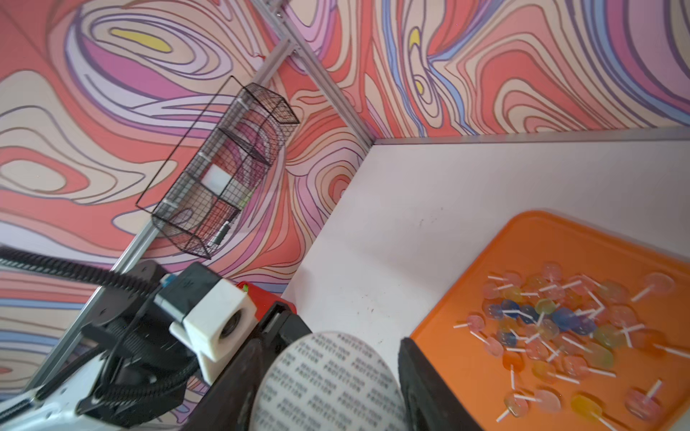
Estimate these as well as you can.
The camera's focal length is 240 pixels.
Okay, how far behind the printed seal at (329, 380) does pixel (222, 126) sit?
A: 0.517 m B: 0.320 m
A
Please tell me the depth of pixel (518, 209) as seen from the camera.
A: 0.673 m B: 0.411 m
B
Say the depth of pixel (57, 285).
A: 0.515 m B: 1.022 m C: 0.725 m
A
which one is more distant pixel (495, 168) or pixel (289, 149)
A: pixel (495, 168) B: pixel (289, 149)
B
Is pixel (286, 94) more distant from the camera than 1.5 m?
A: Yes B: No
B
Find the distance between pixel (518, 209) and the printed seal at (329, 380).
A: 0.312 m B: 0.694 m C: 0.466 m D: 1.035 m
C
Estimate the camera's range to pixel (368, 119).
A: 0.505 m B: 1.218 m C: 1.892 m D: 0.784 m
D
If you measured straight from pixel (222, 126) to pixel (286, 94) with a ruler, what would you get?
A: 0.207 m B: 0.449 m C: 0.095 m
A
